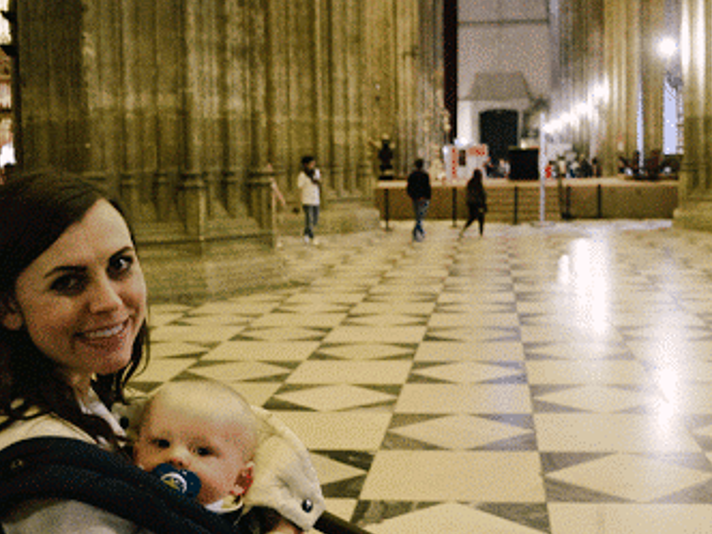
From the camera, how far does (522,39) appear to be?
70.6 m

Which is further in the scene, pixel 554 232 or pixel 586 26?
pixel 586 26

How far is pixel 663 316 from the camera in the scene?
31.2 ft

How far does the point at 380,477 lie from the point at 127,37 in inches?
294

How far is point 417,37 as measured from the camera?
36208 mm

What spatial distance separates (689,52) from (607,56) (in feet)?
63.2

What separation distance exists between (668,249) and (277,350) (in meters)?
10.3

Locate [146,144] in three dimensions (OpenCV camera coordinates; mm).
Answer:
(-2218, -1297, 11233)

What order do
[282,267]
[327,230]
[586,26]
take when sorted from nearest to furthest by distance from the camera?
1. [282,267]
2. [327,230]
3. [586,26]

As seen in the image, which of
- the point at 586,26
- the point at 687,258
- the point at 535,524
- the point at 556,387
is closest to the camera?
the point at 535,524

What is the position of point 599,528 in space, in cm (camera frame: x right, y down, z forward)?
(92, 99, 401)

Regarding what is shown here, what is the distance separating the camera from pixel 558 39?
2536 inches

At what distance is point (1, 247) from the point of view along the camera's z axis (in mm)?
1402

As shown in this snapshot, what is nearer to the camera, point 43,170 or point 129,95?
point 43,170

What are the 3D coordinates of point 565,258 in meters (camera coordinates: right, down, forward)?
(3.08, -0.13, 15.63)

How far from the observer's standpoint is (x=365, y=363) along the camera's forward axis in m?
7.46

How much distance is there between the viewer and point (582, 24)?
156 feet

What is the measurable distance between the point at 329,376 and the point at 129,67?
5.31 meters

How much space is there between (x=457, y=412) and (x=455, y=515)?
5.77ft

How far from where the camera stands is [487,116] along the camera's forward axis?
70650 millimetres

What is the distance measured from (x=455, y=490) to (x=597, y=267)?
10200 mm

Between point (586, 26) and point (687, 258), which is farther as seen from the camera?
point (586, 26)

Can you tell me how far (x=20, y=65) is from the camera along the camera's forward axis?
11.0m
